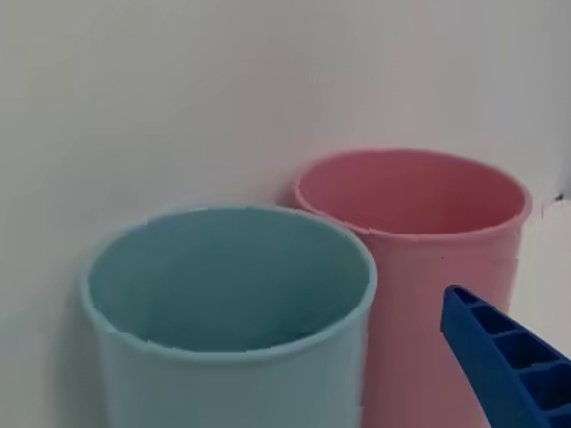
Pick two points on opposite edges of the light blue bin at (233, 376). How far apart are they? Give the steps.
Real size ≈ 13.4 cm
Opposite edges: (110, 417), (357, 417)
Size in the image = 357 − 110 = 247 px
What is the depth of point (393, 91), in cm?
55.7
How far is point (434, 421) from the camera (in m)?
0.413
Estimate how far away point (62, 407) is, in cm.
38.7
